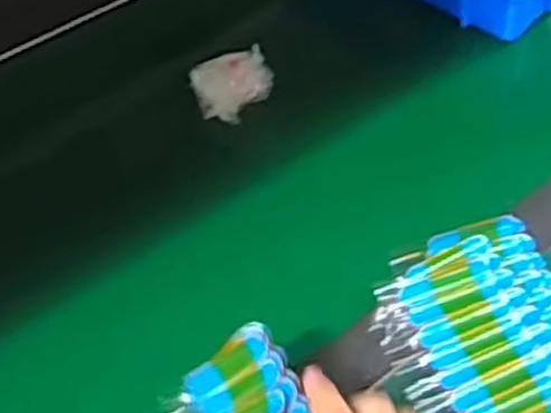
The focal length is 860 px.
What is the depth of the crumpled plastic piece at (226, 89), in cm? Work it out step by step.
Endpoints: (197, 103), (273, 72)
Actual size ≈ 6.6 cm
Apparent size = √((273 − 197)² + (103 − 72)²) = 82 px
Depth = focal length × actual size ÷ apparent size = 860 × 6.6 ÷ 82 = 69.2 cm
